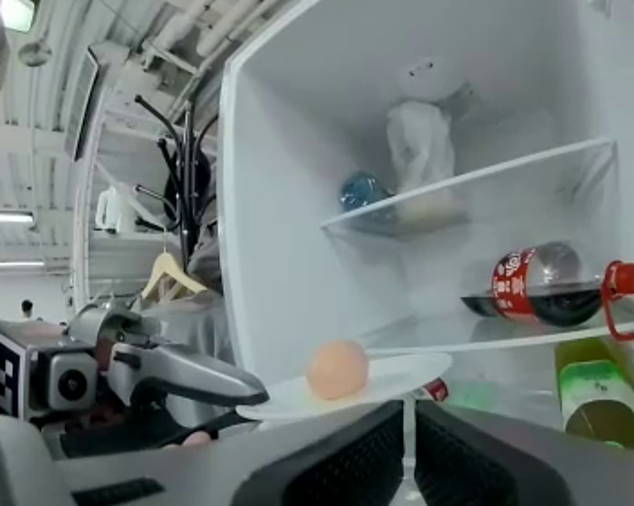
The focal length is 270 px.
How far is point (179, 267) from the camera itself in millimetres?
672

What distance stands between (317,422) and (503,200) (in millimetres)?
556

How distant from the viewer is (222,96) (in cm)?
38.2

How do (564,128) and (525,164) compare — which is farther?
(564,128)

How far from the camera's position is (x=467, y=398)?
38.6 centimetres

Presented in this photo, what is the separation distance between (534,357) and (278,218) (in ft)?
1.753

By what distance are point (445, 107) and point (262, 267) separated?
404mm

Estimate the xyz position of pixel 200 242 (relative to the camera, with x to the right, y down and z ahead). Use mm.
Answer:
(-289, -28, 698)

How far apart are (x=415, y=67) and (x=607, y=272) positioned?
0.376 m

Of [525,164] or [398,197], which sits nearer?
[525,164]

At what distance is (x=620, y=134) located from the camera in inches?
5.79

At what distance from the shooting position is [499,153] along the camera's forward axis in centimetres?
46.3

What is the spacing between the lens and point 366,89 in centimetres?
40.5

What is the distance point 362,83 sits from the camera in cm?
39.4

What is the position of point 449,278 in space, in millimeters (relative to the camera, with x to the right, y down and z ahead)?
(283, 53, 541)

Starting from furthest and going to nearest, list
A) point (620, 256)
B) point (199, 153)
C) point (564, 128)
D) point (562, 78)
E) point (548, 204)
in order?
point (199, 153) > point (548, 204) > point (564, 128) > point (562, 78) > point (620, 256)

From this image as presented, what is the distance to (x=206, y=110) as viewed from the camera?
1.819 metres

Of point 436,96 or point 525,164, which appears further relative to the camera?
point 436,96

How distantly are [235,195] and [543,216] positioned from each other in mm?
527

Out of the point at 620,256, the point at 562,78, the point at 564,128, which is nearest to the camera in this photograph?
the point at 620,256

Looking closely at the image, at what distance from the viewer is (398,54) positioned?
1.094ft

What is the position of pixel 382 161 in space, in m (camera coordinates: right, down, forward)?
(0.141, -0.212, 0.601)

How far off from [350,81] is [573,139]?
363 millimetres
